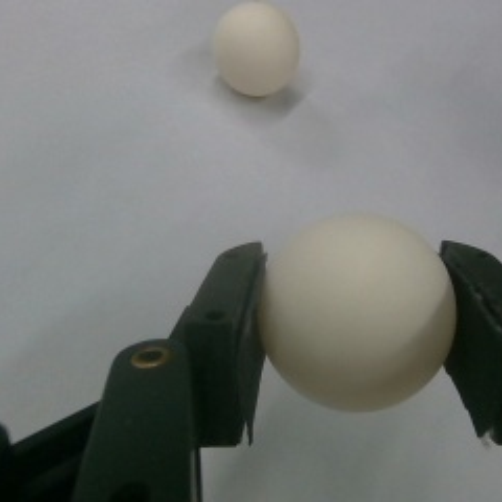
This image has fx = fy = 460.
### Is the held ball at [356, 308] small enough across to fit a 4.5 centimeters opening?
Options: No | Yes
Yes

